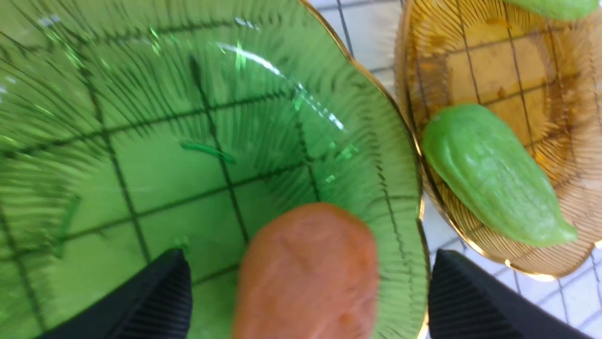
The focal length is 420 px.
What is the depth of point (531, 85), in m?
0.333
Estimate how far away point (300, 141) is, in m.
0.232
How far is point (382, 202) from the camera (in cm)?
23.5
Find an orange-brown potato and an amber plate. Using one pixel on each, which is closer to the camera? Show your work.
Orange-brown potato: pixel (305, 278), depth ~ 17.2 cm
Amber plate: pixel (494, 61), depth ~ 31.3 cm
Depths: 17.2 < 31.3
Closer: orange-brown potato
